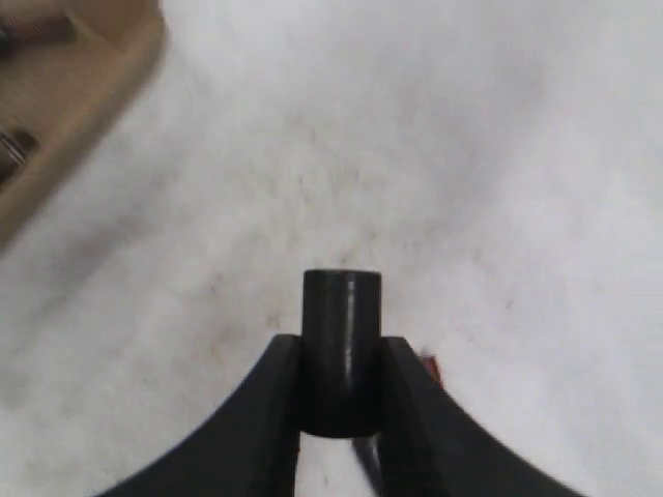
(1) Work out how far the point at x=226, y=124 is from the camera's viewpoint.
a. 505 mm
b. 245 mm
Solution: b. 245 mm
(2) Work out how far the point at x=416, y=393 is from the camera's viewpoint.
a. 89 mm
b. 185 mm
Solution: a. 89 mm
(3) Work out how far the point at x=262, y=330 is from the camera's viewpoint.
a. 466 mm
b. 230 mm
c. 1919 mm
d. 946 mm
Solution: b. 230 mm
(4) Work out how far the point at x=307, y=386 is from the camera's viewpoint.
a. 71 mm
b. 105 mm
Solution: b. 105 mm
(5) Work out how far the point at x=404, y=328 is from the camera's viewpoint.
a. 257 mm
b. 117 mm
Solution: a. 257 mm
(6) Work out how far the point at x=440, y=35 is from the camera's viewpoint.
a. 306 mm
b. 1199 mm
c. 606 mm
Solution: a. 306 mm
